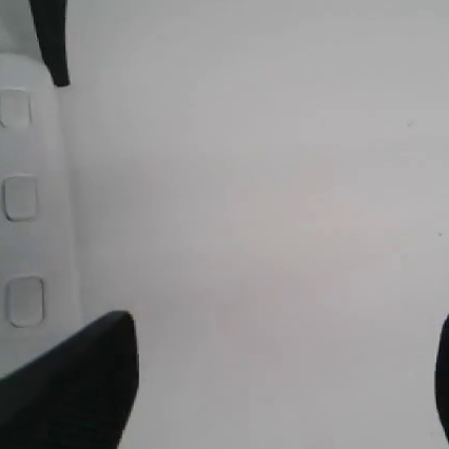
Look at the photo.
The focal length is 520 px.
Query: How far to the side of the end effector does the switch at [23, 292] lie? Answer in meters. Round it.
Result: 0.10 m to the left
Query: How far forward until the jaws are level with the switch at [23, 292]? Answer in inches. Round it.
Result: Approx. 3 in
